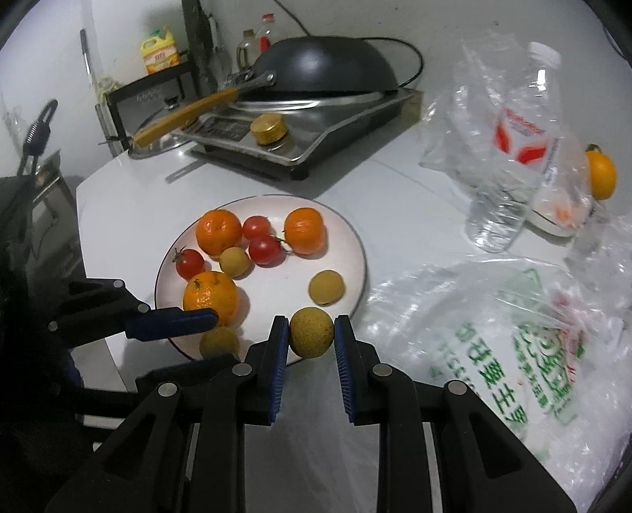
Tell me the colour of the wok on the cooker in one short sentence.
The wok is black.

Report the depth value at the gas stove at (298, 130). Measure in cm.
Approx. 26.3 cm

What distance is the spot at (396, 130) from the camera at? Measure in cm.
Approx. 44.6 cm

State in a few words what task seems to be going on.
Gripping fruit at the plate

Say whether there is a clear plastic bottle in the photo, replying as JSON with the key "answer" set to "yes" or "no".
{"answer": "yes"}

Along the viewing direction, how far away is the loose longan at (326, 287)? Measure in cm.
Approx. 18.1 cm

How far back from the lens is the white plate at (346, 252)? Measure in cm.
Approx. 20.8 cm

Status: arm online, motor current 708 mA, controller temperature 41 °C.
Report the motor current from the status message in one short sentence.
The motor current is 708 mA.

